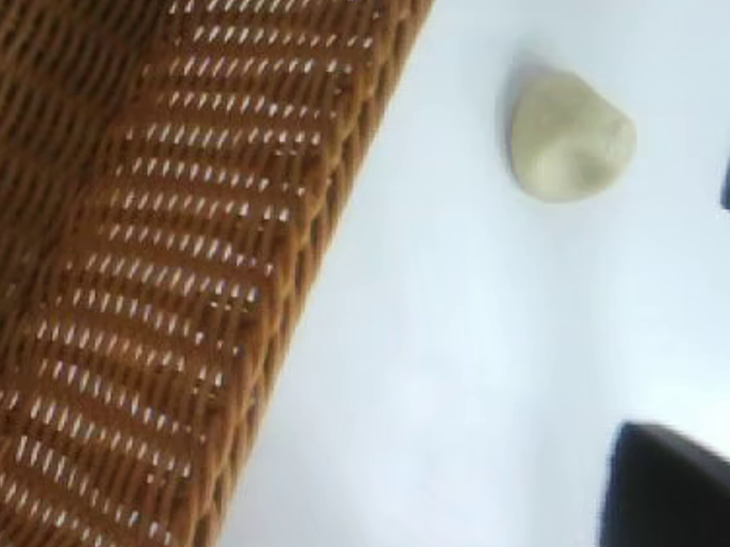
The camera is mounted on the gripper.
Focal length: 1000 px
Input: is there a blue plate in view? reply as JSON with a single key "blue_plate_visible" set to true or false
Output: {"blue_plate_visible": false}
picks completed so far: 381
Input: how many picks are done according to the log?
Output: 381 picks
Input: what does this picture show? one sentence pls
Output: A close view of a brown woven basket next to a small beige lump on a white surface, with dark blurry shapes at the right edge.
Input: Judging from the image, how far is the basket wall at (208, 233) from the point at (571, 138)?
Output: 22.8 cm.
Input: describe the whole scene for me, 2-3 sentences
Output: A brown woven basket fills the left side of the view, its edge running diagonally across a plain white surface. A small, smooth beige lump with a dent in it sits on the white surface at the upper right. Blurry dark shapes poke in at the right edge, probably parts of the gripper.
